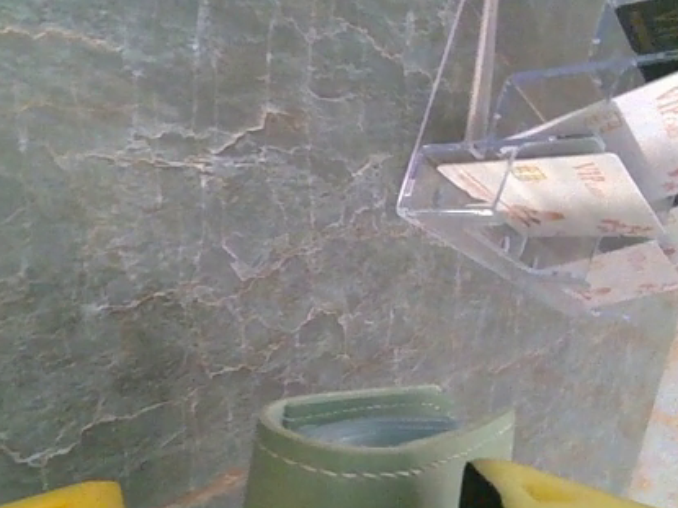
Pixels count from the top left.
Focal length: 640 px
The credit cards at pixel (x=618, y=165) is at a depth of 191 mm.
Along the camera's viewing axis, the spot at (x=342, y=43) is 170 mm out.
In this image, the depth of the spot at (x=288, y=275) is roughly 172 mm.
The spot at (x=463, y=242) has a depth from the camera of 244 mm.
Looking through the camera, the spot at (x=170, y=265) is about 140 mm away.
The credit cards at pixel (x=618, y=165) lies at a distance from the spot at (x=598, y=33) of about 38 mm.
Comparing how far the spot at (x=100, y=44) and the spot at (x=598, y=33) are from the camera, the nearer is the spot at (x=100, y=44).
